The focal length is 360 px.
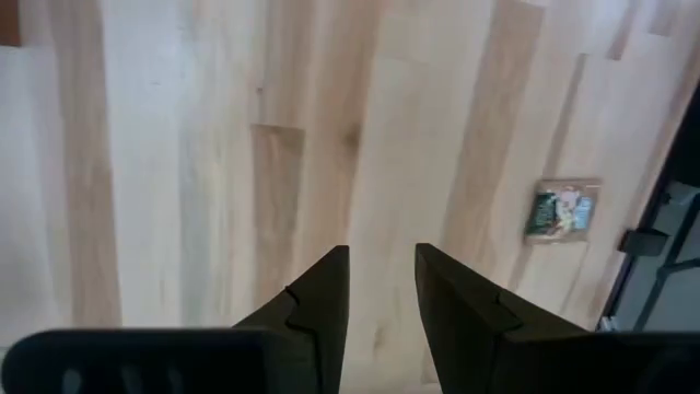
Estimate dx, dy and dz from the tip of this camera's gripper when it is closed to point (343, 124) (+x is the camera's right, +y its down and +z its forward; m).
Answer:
(-0.016, -0.077, 0.158)

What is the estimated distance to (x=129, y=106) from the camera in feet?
0.756

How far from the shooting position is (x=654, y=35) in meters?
0.304

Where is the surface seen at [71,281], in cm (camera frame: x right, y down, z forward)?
(-20.7, 6.0, 25.9)

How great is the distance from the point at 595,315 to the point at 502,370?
454mm

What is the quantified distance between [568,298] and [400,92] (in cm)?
30.3

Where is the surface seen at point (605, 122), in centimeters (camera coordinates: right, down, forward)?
(23.3, -7.3, 32.3)

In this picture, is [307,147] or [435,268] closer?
[435,268]

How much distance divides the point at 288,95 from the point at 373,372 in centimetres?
27.9

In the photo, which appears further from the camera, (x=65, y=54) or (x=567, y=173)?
(x=567, y=173)

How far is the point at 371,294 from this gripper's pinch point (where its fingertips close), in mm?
226

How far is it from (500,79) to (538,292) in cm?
23.1

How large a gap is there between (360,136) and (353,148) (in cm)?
1.0

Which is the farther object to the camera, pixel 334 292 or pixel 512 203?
pixel 512 203

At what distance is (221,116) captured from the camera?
24.6 centimetres

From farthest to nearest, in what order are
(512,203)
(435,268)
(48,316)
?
(512,203)
(48,316)
(435,268)

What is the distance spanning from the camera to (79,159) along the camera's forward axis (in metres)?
0.234

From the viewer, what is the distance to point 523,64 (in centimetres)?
28.5

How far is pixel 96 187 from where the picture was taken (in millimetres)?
242

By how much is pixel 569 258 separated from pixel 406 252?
7.36 inches

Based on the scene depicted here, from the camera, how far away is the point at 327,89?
256mm

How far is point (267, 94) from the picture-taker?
0.248m

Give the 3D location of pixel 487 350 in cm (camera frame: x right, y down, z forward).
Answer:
(2.4, 2.6, 6.2)

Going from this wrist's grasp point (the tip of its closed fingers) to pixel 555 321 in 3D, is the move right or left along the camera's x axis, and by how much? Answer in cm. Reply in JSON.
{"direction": "right", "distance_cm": 2.5}

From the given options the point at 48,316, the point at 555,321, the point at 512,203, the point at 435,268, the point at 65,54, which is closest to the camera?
the point at 555,321

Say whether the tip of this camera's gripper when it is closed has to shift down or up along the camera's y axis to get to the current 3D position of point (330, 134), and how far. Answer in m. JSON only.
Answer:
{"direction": "up", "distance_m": 0.070}

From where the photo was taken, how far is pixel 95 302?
26.8 centimetres
